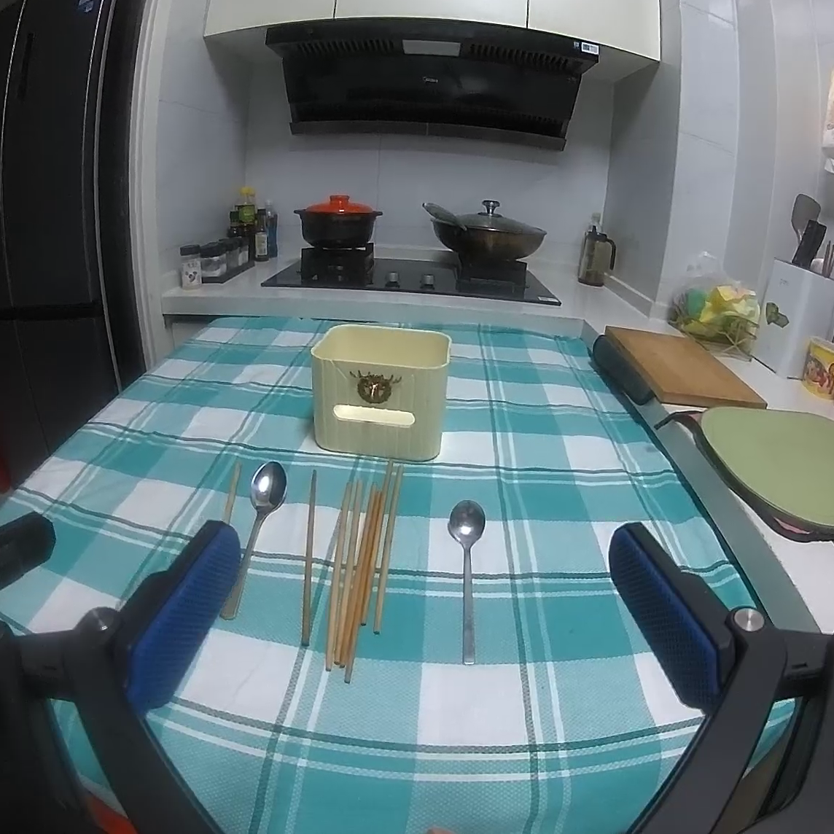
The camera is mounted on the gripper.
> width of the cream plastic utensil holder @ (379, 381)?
The cream plastic utensil holder @ (379, 381): about 15.3 centimeters.
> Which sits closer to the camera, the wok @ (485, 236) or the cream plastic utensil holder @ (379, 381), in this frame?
The cream plastic utensil holder is closer.
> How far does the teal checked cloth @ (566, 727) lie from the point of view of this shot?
I'd say 23.8 centimeters.
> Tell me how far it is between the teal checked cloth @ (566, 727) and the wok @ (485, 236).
Roughly 103.3 centimeters.
